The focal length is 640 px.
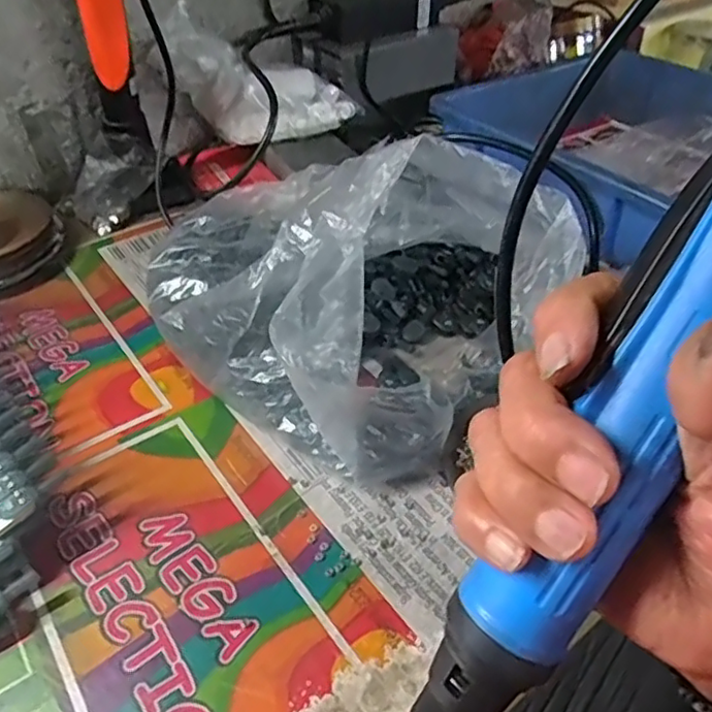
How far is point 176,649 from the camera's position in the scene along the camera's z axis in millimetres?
289

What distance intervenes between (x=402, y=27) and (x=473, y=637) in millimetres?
680

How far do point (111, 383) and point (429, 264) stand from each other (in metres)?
0.246

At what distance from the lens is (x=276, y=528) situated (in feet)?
1.107

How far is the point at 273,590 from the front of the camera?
1.018 feet

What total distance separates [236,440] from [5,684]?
16.3 cm

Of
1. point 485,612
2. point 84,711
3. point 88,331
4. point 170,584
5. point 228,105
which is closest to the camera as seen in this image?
point 485,612

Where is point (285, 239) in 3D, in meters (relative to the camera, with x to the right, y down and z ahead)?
(-0.042, -0.070, 0.382)

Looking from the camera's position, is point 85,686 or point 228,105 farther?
point 228,105

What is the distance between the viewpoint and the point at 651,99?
716mm

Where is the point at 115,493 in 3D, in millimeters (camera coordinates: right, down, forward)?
(-134, 76, 353)

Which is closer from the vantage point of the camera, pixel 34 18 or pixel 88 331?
pixel 88 331

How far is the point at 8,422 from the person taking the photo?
349 millimetres

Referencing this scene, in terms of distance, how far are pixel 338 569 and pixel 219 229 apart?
0.275 meters

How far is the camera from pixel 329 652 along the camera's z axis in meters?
0.287

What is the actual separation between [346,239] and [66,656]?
245 millimetres

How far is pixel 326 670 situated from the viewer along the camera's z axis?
281mm

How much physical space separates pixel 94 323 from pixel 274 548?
23.9 cm

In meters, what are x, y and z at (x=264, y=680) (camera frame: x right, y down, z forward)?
(-0.040, 0.141, 0.277)

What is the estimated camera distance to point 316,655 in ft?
0.937

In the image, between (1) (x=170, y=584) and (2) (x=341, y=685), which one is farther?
(1) (x=170, y=584)

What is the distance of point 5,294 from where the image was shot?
0.498m

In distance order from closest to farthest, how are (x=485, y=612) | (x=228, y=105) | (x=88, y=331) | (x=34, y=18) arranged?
1. (x=485, y=612)
2. (x=88, y=331)
3. (x=34, y=18)
4. (x=228, y=105)
